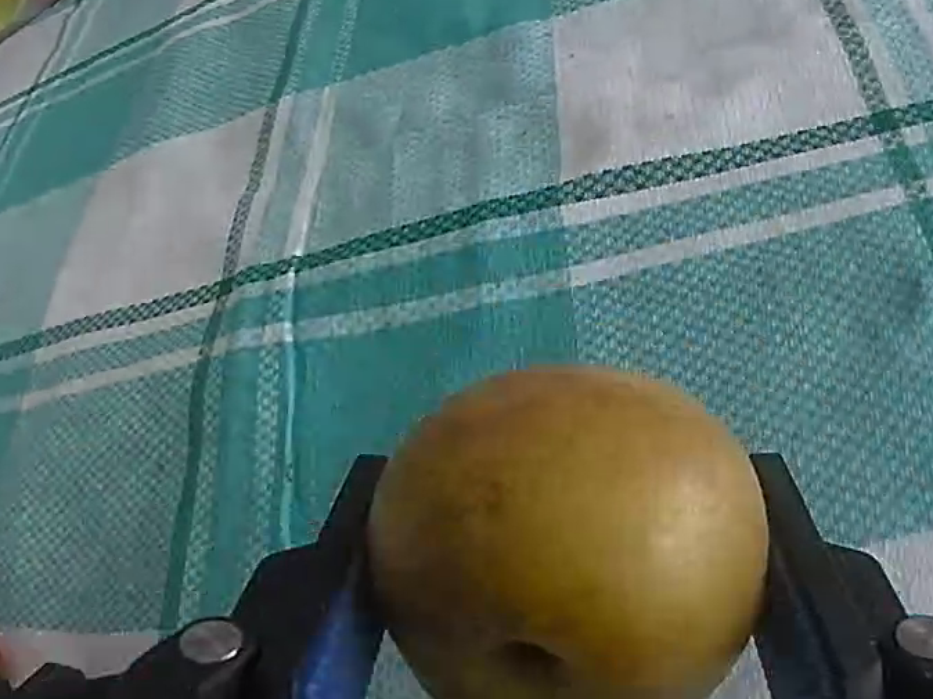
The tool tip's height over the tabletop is 2.5 centimetres.
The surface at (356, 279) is 0.0 centimetres above the tabletop.
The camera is 14.3 centimetres above the tabletop.
